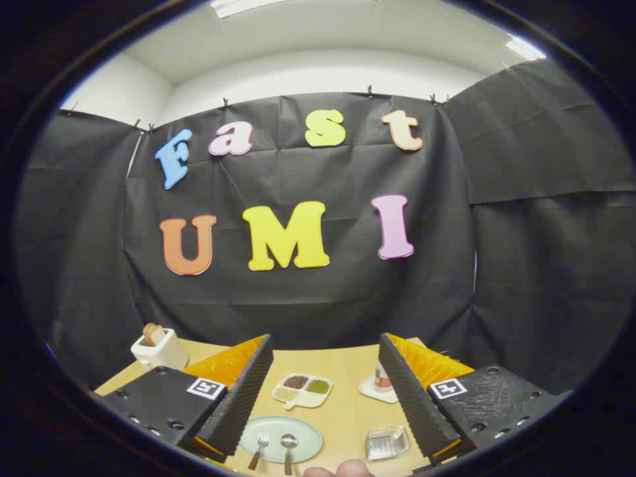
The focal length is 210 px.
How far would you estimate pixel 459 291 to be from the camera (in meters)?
0.806

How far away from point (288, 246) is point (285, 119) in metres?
0.683

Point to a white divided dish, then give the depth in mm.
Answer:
[302, 389], 463 mm

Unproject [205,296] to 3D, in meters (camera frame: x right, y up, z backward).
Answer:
(-0.490, -0.281, -0.798)

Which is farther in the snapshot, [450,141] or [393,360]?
[450,141]

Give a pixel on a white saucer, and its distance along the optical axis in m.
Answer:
(370, 388), 0.451 m

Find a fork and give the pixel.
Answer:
(262, 444)

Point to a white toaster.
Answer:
[159,349]

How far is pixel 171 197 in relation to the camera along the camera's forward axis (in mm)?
810

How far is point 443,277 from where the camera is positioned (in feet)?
2.705

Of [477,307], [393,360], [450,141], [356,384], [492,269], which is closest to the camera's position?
[393,360]

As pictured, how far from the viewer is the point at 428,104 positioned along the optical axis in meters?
0.906

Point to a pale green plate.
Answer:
(304, 430)

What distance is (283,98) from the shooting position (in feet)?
2.829

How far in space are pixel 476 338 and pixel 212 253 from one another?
50.63 inches

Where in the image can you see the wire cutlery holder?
(386, 442)

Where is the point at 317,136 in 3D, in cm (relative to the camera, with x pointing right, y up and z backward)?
(-0.9, 52.7, -85.6)

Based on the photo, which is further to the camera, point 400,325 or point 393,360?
point 400,325

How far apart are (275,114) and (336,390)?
1282 mm

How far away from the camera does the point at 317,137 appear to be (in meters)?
0.855

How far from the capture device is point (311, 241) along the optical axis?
82.5 cm

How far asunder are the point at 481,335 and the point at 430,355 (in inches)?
39.25

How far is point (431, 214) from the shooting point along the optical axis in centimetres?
84.9
